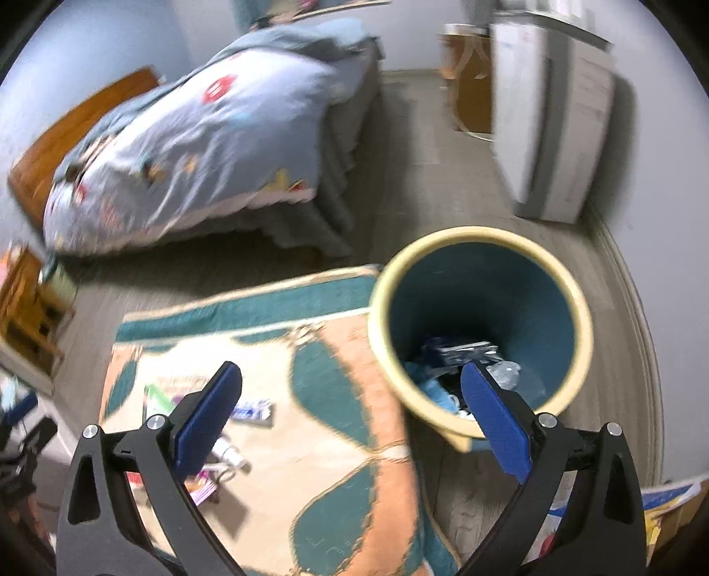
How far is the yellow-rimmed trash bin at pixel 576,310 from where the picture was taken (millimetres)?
234mm
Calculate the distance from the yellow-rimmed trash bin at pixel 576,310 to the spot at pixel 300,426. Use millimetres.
334mm
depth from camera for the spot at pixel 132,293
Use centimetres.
82.1cm
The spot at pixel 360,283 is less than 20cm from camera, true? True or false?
false
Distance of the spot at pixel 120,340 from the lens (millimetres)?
379mm
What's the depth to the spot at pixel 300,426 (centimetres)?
25.5cm
